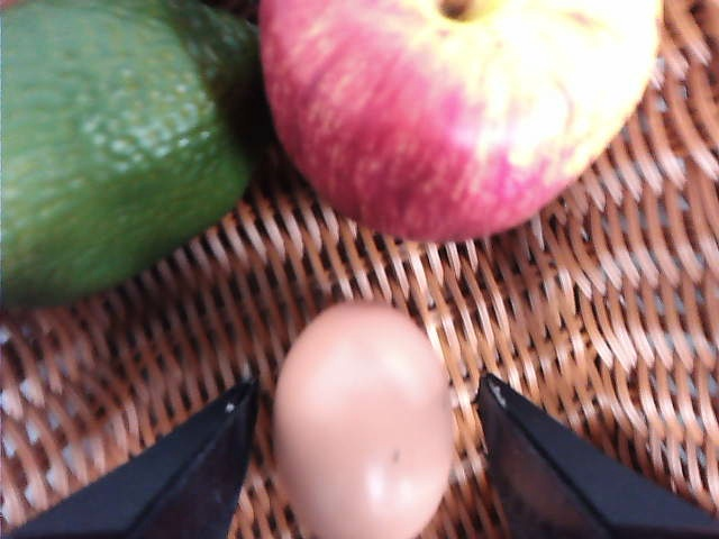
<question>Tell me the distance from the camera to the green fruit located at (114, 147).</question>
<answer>0.092 metres</answer>
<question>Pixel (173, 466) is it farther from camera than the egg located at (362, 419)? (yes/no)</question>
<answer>no</answer>
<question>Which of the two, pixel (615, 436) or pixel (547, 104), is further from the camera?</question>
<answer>pixel (615, 436)</answer>
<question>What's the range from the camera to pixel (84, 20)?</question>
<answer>0.087 metres</answer>
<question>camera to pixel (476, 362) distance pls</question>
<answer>0.148 metres</answer>
